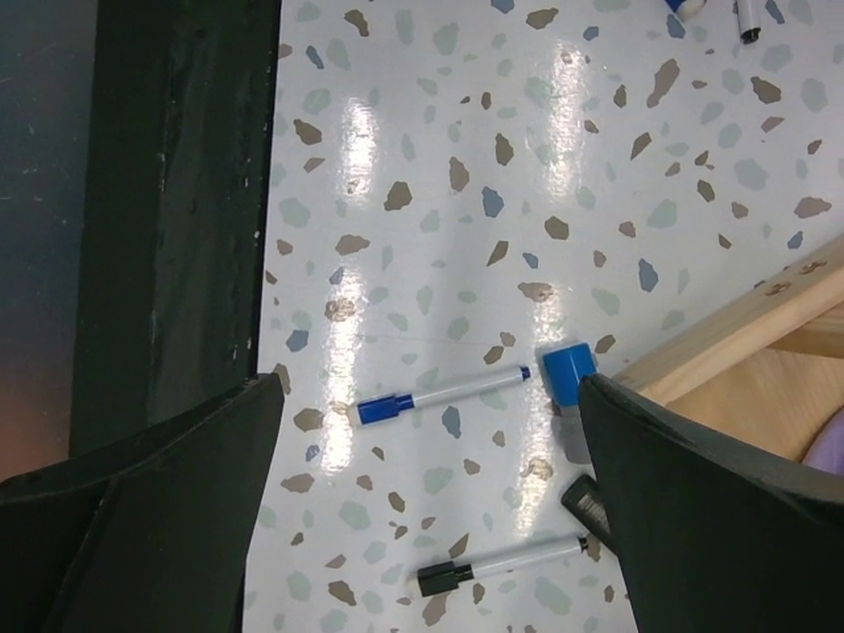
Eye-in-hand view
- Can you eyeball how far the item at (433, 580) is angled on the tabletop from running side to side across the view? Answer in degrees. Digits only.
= 18
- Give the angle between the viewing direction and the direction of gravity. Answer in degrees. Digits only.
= 3
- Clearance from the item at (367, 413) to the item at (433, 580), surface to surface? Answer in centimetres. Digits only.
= 9
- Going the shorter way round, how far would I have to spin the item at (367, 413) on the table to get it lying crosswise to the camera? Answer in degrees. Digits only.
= 14
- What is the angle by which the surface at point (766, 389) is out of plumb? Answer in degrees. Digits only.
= 89
